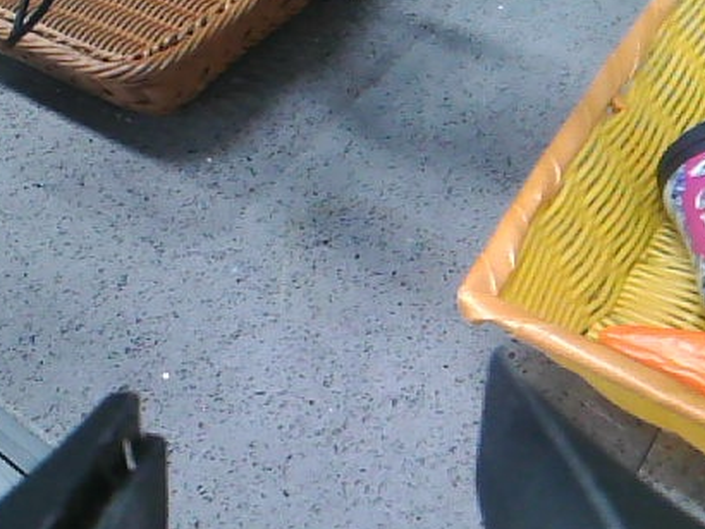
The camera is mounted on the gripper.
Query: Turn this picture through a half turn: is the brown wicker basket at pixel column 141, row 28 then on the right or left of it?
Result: right
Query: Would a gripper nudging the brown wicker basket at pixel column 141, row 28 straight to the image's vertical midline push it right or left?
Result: right
